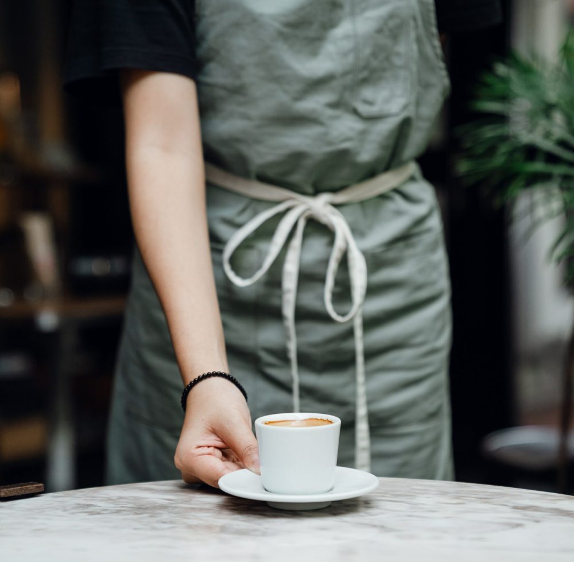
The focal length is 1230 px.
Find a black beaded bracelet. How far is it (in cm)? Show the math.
Position in the image: (209, 376)
Edges: (183, 390), (236, 379)
Span in the image = sqrt((236 - 183)**2 + (390 - 379)**2) = 54 px
Real span ~ 4.9 cm
Distance from the camera = focal length * real span / span in the image = 1230 * 4.9 / 54 = 111.6 cm
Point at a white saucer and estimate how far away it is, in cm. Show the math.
Position in the image: (305, 502)
Edges: (223, 490), (378, 484)
Span in the image = sqrt((378 - 223)**2 + (490 - 484)**2) = 155 px
Real span ~ 12.2 cm
Distance from the camera = focal length * real span / span in the image = 1230 * 12.2 / 155 = 96.8 cm
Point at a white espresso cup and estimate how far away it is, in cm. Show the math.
Position in the image: (297, 453)
Edges: (258, 444), (336, 462)
Span in the image = sqrt((336 - 258)**2 + (462 - 444)**2) = 80 px
Real span ~ 6.2 cm
Distance from the camera = focal length * real span / span in the image = 1230 * 6.2 / 80 = 95.3 cm
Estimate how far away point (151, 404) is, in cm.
136.6
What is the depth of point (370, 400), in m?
1.364
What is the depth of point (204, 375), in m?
1.096
